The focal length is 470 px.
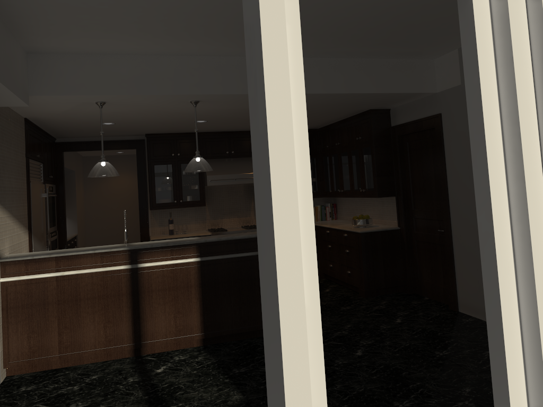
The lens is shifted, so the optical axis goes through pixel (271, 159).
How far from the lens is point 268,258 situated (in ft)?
3.71

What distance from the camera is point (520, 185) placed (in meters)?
1.31

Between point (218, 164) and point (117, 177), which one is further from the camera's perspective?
point (117, 177)

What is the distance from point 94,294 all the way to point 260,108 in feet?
13.2

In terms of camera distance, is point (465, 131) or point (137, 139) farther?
point (137, 139)

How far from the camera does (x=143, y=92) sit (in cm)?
470

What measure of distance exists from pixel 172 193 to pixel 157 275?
124 inches

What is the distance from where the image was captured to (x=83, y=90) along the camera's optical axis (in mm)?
4550

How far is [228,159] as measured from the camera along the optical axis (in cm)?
801

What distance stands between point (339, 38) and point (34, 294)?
3800 millimetres

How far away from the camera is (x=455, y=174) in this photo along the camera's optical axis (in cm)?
540

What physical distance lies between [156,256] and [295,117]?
3.88 metres

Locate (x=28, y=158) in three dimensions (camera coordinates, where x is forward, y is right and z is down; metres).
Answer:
(5.63, -2.92, -0.01)

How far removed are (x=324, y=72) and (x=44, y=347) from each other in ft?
13.0

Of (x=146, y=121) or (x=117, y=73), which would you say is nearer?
(x=117, y=73)

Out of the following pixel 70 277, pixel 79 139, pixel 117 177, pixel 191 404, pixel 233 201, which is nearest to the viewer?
pixel 191 404

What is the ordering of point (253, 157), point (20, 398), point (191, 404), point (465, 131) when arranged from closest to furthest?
point (253, 157)
point (191, 404)
point (20, 398)
point (465, 131)

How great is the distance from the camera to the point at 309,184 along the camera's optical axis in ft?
3.86

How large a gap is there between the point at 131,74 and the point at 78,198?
592 cm

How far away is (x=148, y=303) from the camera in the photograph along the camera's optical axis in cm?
465

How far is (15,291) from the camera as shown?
4.34m

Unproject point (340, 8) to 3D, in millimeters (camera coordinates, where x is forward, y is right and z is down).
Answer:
(3819, 564, -1229)

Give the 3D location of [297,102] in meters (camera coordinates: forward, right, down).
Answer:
(1.18, 0.06, -0.14)
